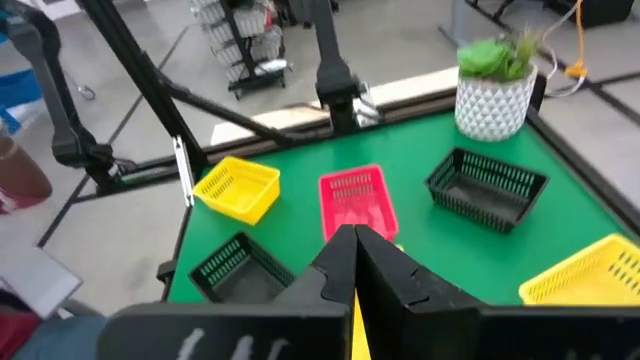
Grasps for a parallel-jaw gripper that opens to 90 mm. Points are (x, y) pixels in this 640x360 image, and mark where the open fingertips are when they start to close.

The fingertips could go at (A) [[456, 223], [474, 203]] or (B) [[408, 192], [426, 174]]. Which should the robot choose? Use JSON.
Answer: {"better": "A", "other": "misses"}

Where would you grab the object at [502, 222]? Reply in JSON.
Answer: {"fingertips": [[517, 197], [555, 208]]}

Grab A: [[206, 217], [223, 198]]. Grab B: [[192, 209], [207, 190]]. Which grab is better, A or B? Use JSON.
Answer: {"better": "A", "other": "finger_hits_object"}

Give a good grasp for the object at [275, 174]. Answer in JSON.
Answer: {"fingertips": [[214, 220], [230, 202]]}

